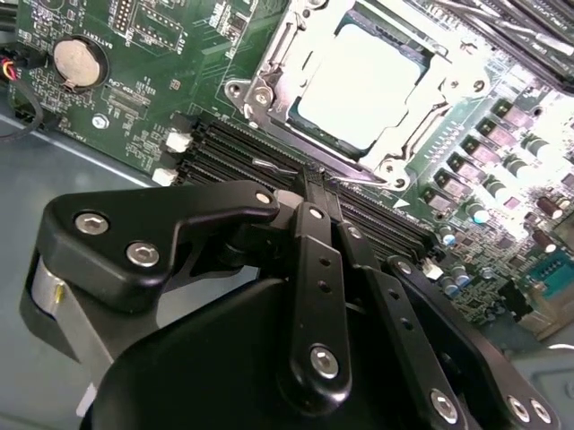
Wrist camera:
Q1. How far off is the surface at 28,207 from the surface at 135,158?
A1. The estimated distance from the surface at 28,207 to the surface at 135,158 is 53 millimeters.

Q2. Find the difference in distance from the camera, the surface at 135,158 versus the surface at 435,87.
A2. Behind the surface at 435,87, at a greater camera distance, sits the surface at 135,158, by 31 millimeters.

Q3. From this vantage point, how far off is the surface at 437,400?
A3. The surface at 437,400 sits 65 millimeters from the camera.

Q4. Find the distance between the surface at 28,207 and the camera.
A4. The surface at 28,207 has a depth from the camera of 164 millimeters.

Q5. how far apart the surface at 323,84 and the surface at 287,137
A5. The surface at 323,84 and the surface at 287,137 are 31 millimeters apart.

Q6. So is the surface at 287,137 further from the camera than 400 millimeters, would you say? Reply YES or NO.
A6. NO

